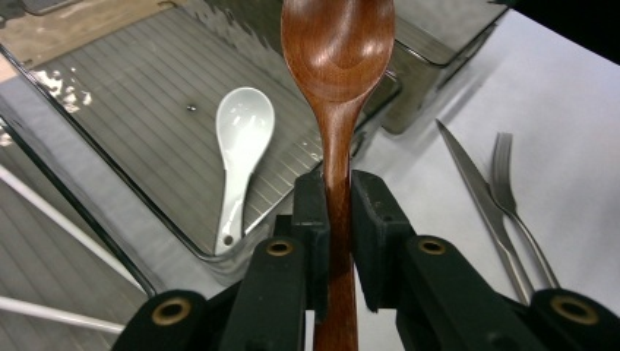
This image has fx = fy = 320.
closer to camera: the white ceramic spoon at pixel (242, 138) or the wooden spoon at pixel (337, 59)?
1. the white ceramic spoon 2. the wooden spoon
2
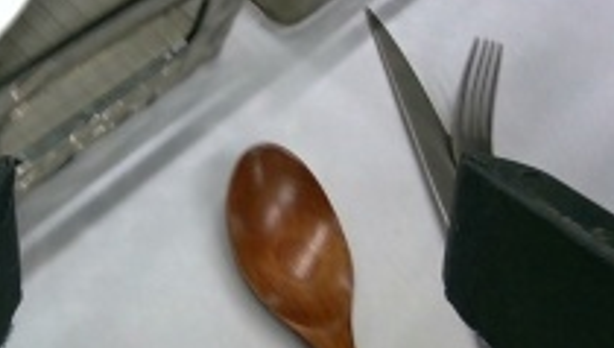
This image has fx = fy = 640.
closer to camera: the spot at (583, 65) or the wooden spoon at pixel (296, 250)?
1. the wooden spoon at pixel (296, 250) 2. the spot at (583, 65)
1
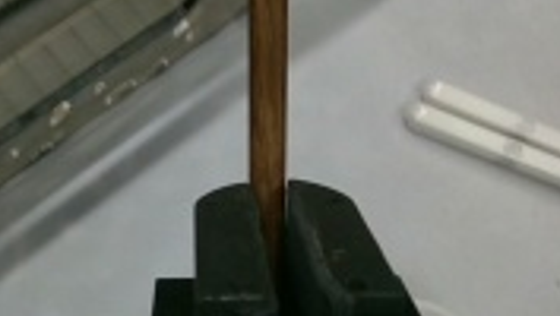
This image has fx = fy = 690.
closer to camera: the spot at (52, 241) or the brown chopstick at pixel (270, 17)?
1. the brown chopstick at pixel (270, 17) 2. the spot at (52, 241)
1
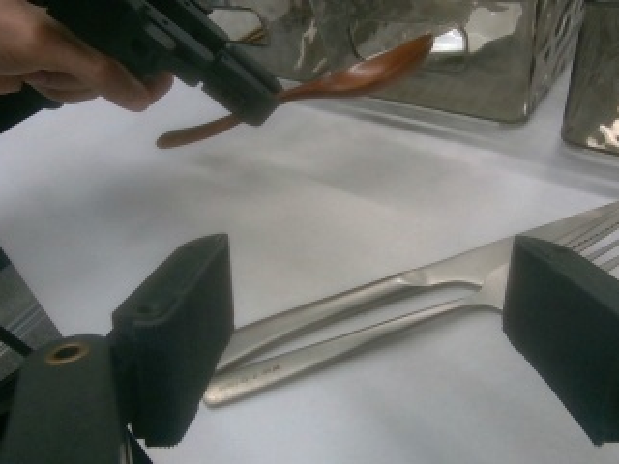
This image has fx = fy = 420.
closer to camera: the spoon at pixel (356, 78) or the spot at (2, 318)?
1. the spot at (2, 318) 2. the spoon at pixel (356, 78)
2
